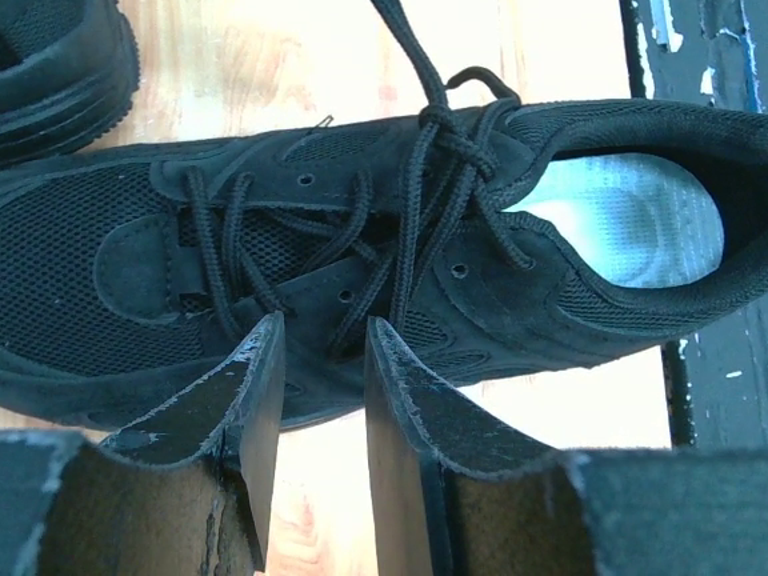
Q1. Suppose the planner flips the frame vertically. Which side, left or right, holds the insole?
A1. right

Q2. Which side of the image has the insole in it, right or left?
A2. right

